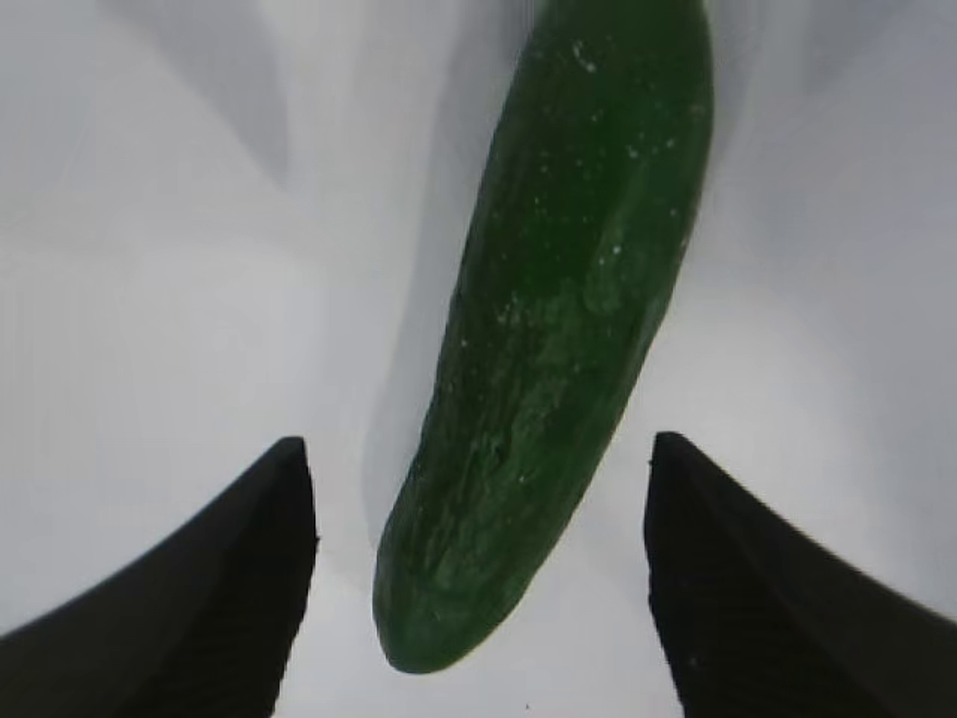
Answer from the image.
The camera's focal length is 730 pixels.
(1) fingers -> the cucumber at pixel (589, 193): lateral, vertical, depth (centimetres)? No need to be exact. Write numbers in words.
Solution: Right by two centimetres, up by four centimetres, forward by two centimetres.
